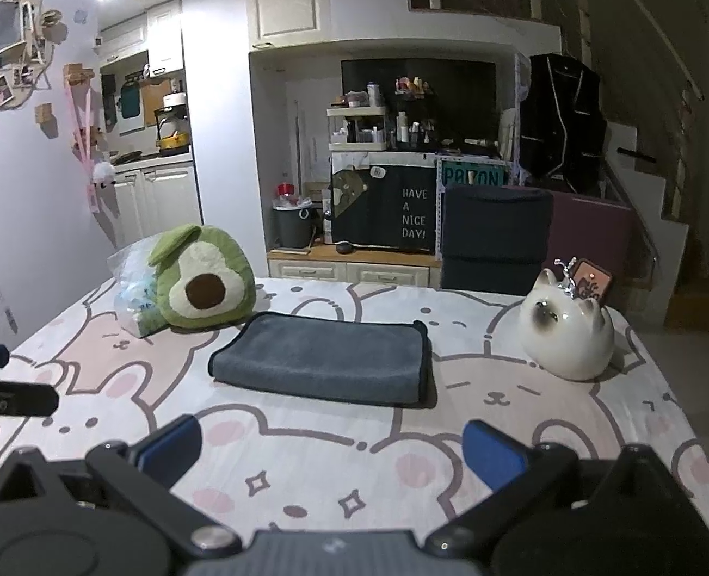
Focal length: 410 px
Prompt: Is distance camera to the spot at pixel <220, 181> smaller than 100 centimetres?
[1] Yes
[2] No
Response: 2

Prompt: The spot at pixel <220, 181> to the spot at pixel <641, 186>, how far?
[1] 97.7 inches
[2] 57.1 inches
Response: 1

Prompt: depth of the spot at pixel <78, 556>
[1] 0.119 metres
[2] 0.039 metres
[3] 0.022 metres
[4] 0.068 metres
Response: 2

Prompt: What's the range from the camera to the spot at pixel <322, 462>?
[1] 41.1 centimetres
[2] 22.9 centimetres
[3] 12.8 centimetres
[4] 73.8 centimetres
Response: 1

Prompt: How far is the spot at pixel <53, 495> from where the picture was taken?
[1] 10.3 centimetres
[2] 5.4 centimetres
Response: 2

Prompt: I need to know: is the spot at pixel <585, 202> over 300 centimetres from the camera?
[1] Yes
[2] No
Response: 2

